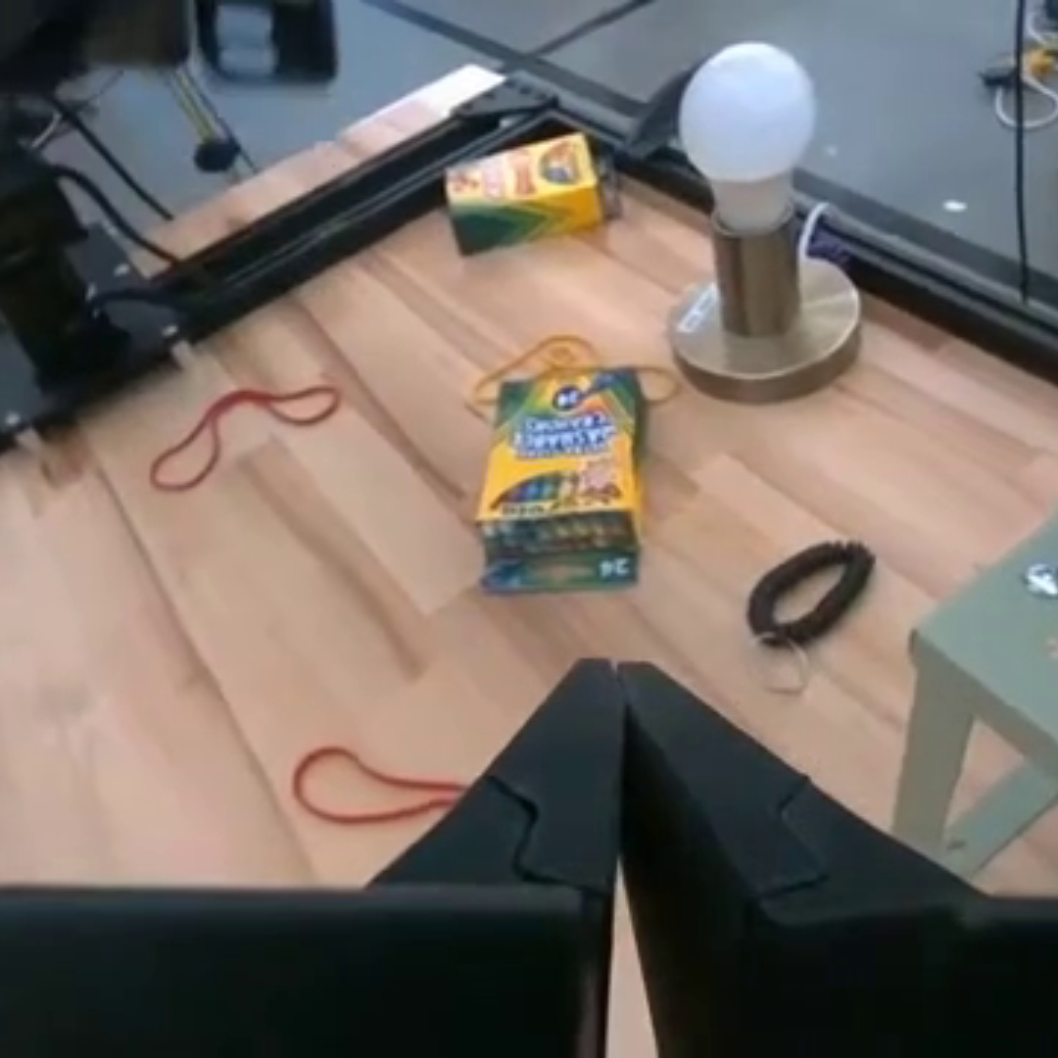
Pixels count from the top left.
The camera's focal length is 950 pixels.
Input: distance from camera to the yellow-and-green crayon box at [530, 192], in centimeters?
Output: approx. 60.5 cm
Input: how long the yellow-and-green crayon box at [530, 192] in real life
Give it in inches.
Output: approx. 4.2 in
